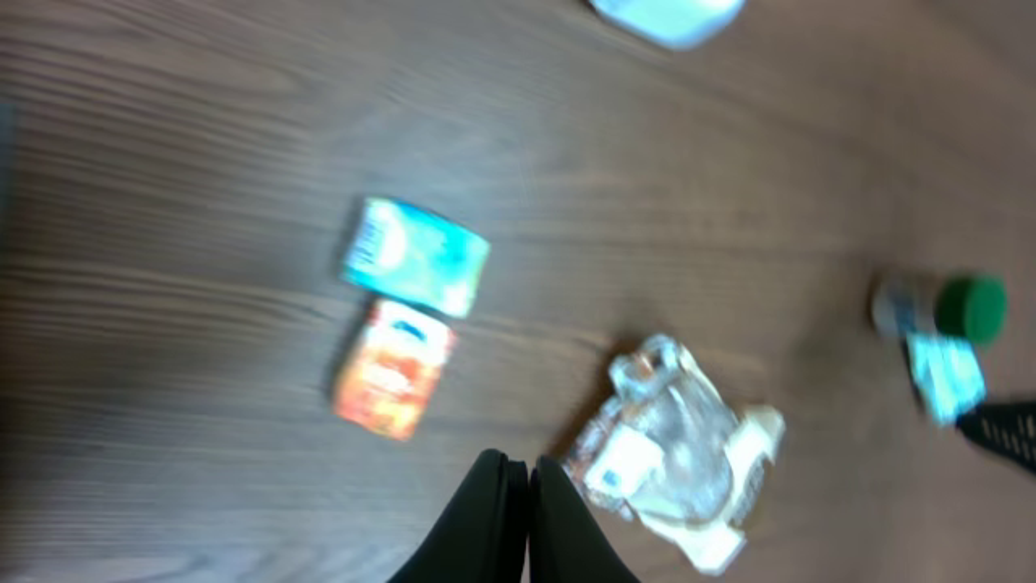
**Question:** Which is nearer to us in this shot, the orange pack at [394, 366] or the green cap?
**Answer:** orange pack

**Question:** Distance, the green cap at [973, 297] to the orange pack at [394, 366]? In inches, please. Digits only.
**Answer:** 19.3

**Question:** Teleop here, how wide is the green cap so I can set the jaws? In inches, please. Digits only.
**Answer:** 2.4

**Question:** Determine whether the teal pack at [415, 258] is narrower than 1 inch.
**Answer:** no

**Question:** depth of the teal pack at [415, 258]
In inches, please. Digits only.
**Answer:** 12.1

**Question:** For a two-finger grasp, how wide is the orange pack at [394, 366]? In inches, please. Digits only.
**Answer:** 2.1

**Question:** The teal pack at [415, 258], length end to end? In inches, please. Digits only.
**Answer:** 2.9

